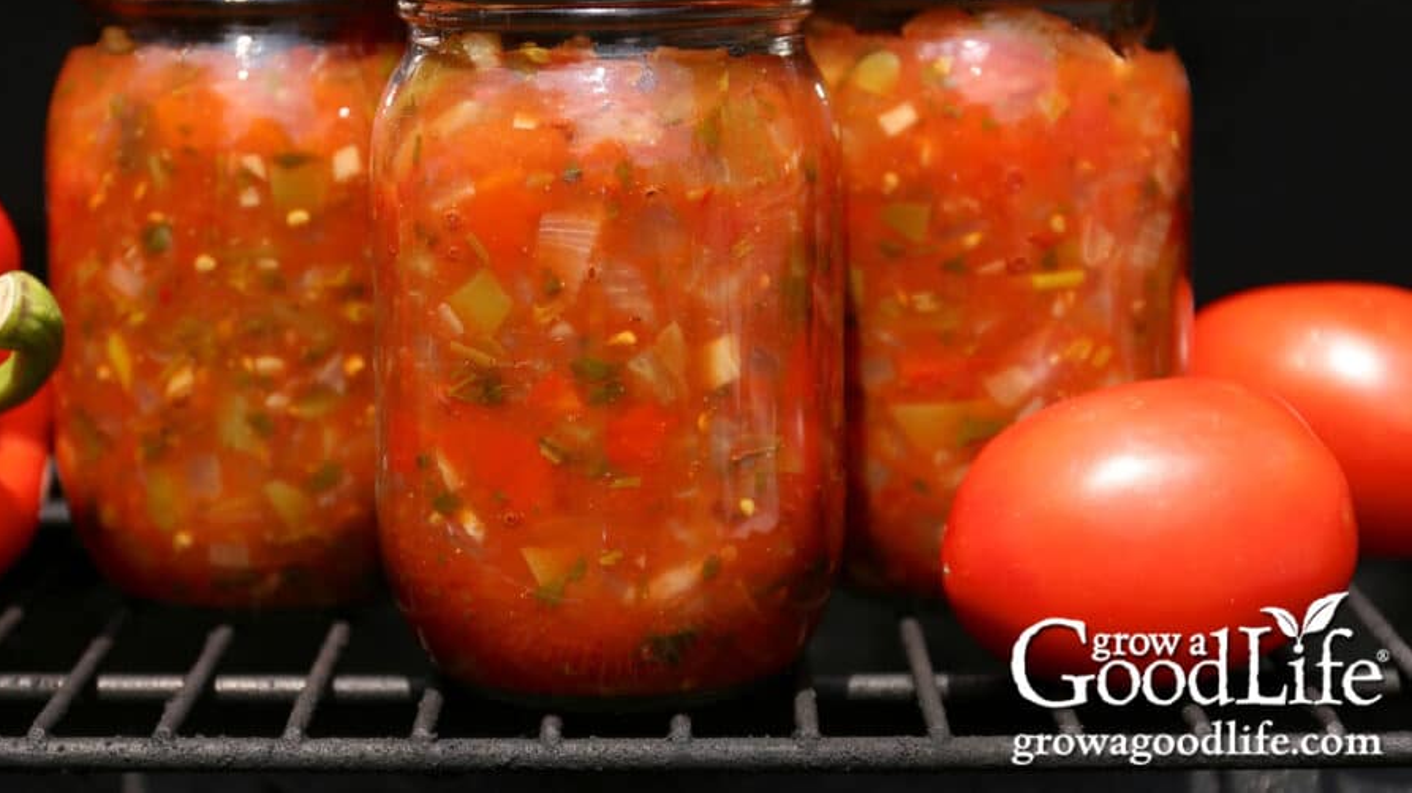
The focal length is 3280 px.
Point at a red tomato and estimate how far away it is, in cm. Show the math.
Position in the image: (1145, 517)
Edges: (941, 552), (1346, 484)
Apparent span = sqrt((1346 - 941)**2 + (552 - 484)**2) = 411 px
Real span ~ 6.8 cm
Depth = focal length * real span / apparent span = 3280 * 6.8 / 411 = 54.3 cm
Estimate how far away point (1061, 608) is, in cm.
54.0
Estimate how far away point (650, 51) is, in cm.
53.7
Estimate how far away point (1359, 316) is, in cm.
62.1
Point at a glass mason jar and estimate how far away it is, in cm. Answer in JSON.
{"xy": [606, 294], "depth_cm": 53.5}
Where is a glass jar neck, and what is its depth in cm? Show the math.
Position in the image: (611, 10)
Edges: (400, 10), (808, 10)
Apparent span = 808 - 400 = 408 px
Real span ~ 6.7 cm
Depth = focal length * real span / apparent span = 3280 * 6.7 / 408 = 53.9 cm
